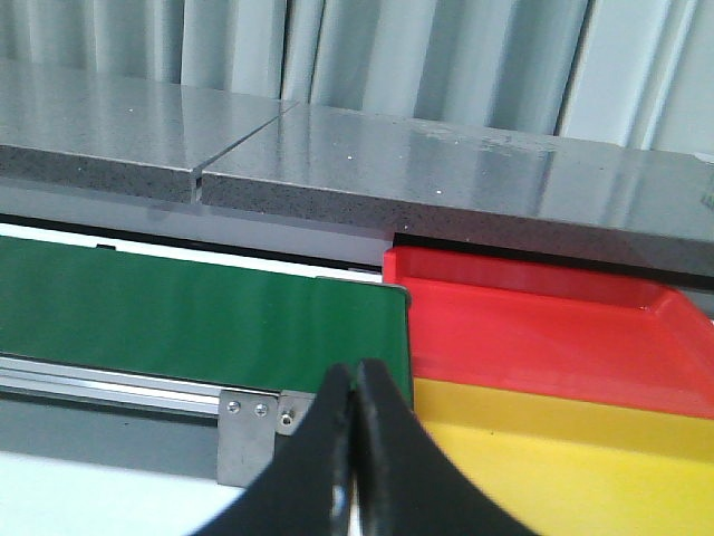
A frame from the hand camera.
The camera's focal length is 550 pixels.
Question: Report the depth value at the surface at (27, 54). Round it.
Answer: It's 1.22 m away.

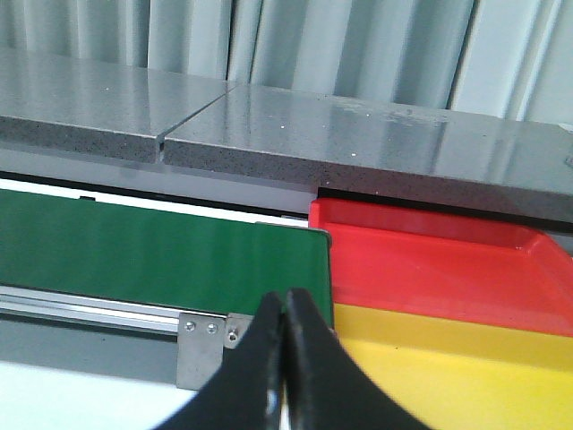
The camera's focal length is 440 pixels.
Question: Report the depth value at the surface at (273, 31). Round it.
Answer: It's 1.16 m away.

